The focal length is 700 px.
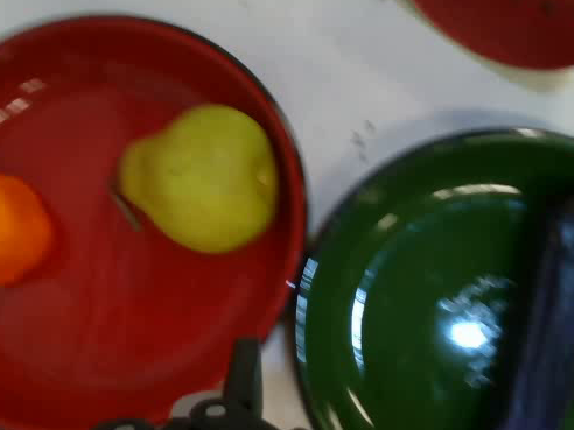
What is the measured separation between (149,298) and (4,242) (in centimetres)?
8.5

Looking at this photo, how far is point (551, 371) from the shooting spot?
36.6 centimetres

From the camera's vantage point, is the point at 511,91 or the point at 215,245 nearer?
the point at 215,245

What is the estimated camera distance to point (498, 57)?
0.427 m

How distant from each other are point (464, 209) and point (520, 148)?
4.6 centimetres

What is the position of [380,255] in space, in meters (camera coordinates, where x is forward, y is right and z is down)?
(0.411, 0.055, 0.024)

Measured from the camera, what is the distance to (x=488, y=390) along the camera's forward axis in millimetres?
394

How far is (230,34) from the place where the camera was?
17.55 inches

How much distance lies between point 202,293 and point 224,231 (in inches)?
2.27

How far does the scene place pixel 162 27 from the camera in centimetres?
40.8

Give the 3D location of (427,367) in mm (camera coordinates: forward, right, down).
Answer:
(398, 79, 87)

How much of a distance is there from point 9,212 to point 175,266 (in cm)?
9.5

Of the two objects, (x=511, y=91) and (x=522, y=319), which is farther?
(x=511, y=91)

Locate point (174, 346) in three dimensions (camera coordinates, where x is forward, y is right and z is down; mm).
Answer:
(406, -65, 76)

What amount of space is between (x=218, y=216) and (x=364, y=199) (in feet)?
0.272

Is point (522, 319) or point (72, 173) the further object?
point (72, 173)

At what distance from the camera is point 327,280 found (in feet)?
1.290

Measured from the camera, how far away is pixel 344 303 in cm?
40.4

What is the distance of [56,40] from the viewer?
1.363ft

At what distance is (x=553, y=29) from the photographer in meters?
0.388

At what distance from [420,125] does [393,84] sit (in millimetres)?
31
